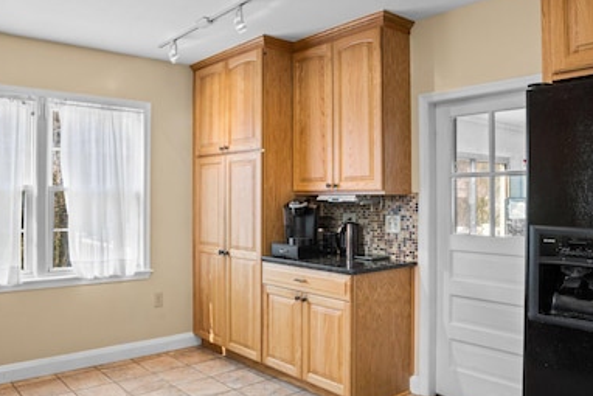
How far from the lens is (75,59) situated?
404 centimetres

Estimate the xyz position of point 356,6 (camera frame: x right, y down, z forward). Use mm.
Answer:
(375, -1234, 3389)

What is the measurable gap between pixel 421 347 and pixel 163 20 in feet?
9.43

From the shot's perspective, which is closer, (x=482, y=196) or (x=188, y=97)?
(x=482, y=196)

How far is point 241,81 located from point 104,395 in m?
2.57

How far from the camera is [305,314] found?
12.0 feet

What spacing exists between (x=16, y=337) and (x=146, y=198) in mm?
1489

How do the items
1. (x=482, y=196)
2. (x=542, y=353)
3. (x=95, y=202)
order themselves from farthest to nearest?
(x=95, y=202), (x=482, y=196), (x=542, y=353)

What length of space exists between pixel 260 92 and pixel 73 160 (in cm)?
158

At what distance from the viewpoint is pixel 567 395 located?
2034mm

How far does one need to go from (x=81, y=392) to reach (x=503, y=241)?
301cm

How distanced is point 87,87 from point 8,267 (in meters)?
1.54

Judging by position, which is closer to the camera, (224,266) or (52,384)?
(52,384)

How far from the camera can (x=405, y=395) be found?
3.69m

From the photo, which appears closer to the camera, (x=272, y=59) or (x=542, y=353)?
(x=542, y=353)

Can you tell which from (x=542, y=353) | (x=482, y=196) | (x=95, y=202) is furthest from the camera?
(x=95, y=202)

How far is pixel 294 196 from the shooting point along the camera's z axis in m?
4.26

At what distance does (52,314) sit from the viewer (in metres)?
3.91

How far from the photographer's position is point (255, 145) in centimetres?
407

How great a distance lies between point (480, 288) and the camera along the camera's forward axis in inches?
136

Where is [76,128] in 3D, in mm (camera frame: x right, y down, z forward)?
(-1765, -562, 4013)

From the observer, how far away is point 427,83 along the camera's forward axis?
143 inches

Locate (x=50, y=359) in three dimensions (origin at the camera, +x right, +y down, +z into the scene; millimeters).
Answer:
(-1918, 1254, 3891)
